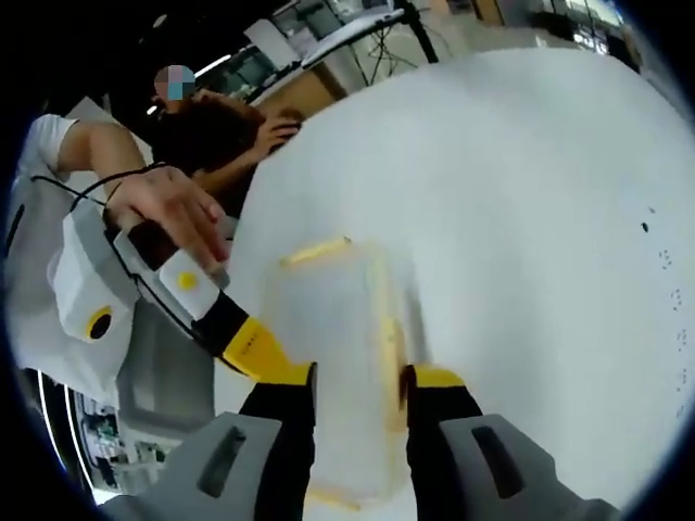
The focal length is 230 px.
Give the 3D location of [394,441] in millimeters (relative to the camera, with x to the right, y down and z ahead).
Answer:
(30, 142, 143)

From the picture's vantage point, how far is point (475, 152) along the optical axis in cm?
21.1

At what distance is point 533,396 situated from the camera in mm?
108

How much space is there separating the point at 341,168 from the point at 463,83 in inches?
10.72

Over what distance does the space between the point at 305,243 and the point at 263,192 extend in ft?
0.694

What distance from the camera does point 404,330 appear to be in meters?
0.181

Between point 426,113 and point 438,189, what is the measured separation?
160mm

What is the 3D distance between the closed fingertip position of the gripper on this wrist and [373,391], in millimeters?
67

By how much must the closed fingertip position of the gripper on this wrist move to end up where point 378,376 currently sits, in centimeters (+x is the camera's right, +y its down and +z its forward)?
(0.6, 3.8, 4.7)

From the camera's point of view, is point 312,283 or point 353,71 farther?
point 353,71

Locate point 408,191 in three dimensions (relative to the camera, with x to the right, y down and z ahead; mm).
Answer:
(55, -78, 235)

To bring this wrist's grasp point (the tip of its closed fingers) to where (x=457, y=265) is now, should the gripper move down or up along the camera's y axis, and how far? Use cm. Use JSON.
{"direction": "up", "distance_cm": 5.4}

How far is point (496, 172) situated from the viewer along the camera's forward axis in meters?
0.190

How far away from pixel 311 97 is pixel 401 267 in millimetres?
1825

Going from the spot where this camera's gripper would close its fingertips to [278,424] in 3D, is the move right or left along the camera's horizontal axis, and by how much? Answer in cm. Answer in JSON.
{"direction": "left", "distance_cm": 3.5}

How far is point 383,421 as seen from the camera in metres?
0.156

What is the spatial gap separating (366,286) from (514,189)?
0.568 feet

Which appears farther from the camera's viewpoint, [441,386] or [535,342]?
[535,342]

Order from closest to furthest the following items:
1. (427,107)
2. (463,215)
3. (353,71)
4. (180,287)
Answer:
(180,287) → (463,215) → (427,107) → (353,71)

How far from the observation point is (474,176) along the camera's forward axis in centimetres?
20.2

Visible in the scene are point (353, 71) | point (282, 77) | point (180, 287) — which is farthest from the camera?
point (353, 71)

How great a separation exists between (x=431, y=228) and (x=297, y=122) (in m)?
0.451

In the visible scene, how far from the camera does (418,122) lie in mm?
277

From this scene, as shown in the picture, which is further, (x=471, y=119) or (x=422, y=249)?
(x=471, y=119)

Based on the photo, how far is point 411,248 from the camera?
208 millimetres

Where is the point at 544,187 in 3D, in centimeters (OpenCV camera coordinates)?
(18.0, -7.4, 15.7)

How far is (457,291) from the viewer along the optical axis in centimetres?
17.2
